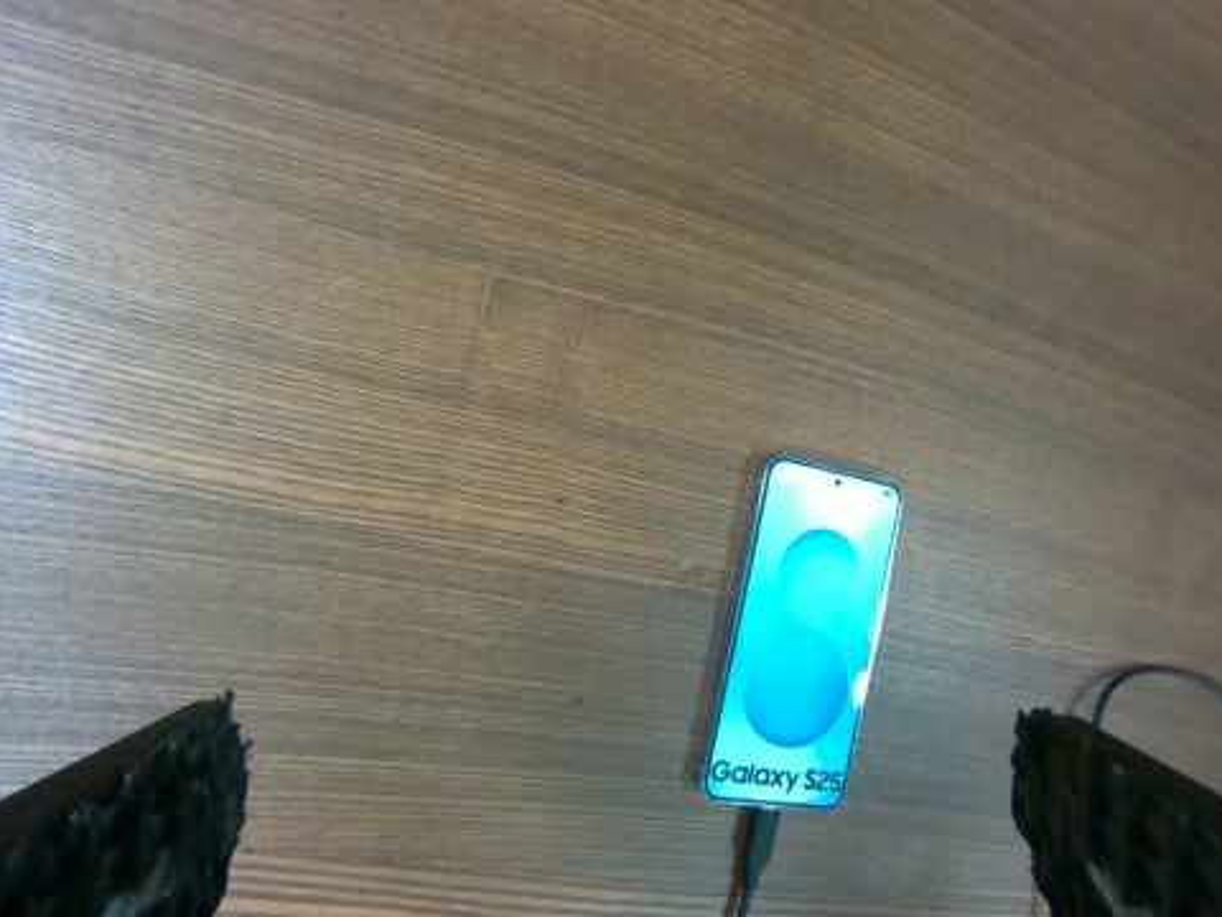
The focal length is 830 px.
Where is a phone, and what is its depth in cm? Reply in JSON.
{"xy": [810, 602], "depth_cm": 35.5}
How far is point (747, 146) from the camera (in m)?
0.353
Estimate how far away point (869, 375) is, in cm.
37.5
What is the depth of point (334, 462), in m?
0.295
